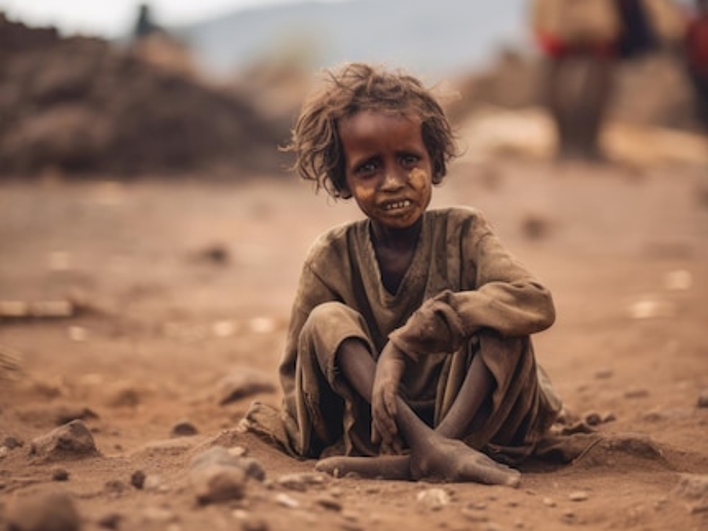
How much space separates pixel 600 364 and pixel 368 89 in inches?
88.9

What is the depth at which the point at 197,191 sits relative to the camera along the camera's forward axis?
13399 millimetres

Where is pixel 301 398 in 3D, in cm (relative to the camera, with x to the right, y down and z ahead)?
(-16, 40, 324)

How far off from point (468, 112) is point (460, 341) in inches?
789

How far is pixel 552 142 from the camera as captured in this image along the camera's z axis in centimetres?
1670

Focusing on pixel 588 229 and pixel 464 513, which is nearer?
pixel 464 513

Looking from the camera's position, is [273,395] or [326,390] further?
[273,395]

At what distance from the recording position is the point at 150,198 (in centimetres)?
1242

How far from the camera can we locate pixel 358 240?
10.9 ft

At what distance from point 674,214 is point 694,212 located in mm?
252

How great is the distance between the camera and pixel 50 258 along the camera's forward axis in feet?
27.1

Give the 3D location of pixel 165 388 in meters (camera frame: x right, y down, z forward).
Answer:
(-0.86, 0.56, 4.89)

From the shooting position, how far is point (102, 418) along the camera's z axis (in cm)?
427

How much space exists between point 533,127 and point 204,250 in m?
10.0

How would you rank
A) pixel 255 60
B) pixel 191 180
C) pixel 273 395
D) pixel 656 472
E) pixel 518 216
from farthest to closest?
pixel 255 60 > pixel 191 180 > pixel 518 216 > pixel 273 395 > pixel 656 472

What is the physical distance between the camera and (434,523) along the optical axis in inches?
97.3

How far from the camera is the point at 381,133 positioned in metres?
3.18

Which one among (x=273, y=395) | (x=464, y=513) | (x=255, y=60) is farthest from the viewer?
(x=255, y=60)

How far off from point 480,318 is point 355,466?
1.76 feet

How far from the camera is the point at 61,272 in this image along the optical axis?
7720 mm

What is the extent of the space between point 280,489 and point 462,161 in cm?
1343

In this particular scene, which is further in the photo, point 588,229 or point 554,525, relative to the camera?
point 588,229

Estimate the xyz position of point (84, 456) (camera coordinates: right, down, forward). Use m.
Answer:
(-0.81, 0.57, 3.23)
